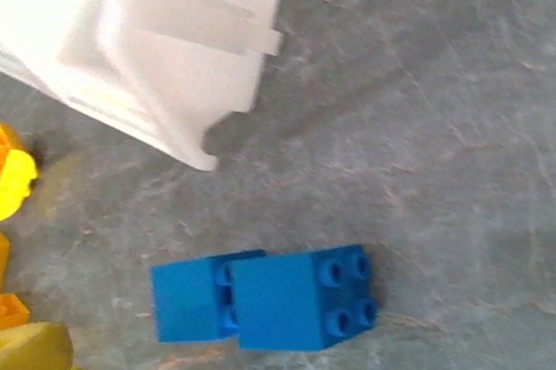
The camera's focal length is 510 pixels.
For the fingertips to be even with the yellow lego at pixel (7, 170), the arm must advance 22.3 cm.
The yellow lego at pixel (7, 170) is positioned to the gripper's left.
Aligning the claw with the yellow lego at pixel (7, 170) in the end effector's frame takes 20.8 cm to the left and 7.9 cm down.
